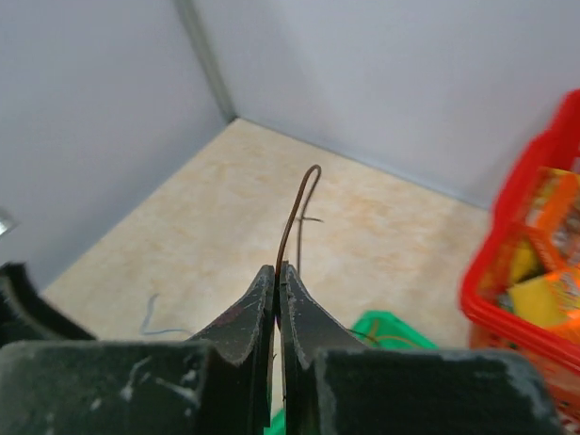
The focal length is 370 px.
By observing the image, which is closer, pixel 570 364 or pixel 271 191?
pixel 570 364

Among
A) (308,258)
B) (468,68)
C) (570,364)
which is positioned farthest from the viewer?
(308,258)

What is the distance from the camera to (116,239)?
0.768 m

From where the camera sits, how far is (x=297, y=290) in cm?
11.2

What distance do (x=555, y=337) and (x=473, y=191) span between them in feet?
1.352

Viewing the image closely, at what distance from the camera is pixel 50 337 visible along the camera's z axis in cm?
32.6

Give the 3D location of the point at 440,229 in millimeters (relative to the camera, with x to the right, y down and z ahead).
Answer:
(254, 20, 623)

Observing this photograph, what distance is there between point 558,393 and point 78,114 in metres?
0.834

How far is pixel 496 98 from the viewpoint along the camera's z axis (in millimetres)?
501

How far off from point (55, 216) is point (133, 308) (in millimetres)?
274

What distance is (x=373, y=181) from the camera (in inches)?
28.34

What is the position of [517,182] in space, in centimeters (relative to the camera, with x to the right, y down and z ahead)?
(22.3, -3.5, 36.1)

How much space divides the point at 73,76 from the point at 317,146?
48.9 cm

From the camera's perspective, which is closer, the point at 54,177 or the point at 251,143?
the point at 54,177

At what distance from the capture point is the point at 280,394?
10.0cm

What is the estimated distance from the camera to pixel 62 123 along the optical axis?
0.686 m

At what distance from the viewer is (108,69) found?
0.709 m

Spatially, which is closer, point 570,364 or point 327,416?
point 327,416

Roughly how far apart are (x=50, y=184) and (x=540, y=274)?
83.7 centimetres

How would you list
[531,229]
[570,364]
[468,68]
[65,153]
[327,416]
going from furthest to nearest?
[65,153]
[468,68]
[531,229]
[570,364]
[327,416]

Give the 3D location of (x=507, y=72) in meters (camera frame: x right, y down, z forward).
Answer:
(0.277, -0.184, 0.469)

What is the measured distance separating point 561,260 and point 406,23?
36.4cm

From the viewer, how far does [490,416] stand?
0.099 feet
